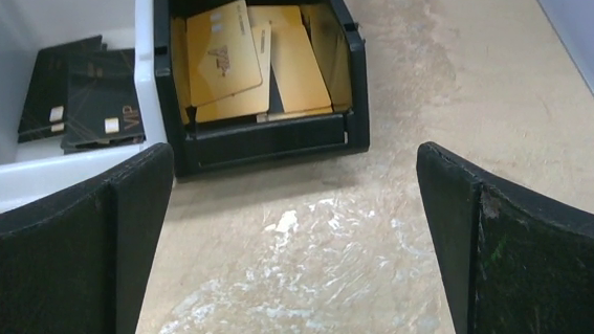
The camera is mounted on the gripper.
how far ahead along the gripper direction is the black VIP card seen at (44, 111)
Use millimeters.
100 mm.
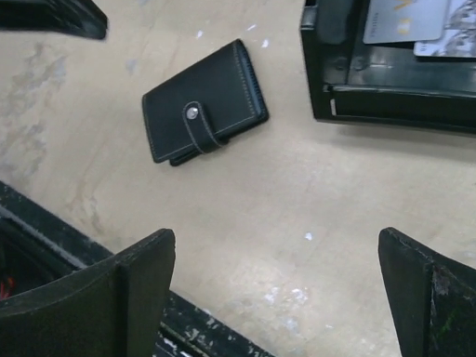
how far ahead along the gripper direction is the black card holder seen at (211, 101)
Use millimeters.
166 mm.
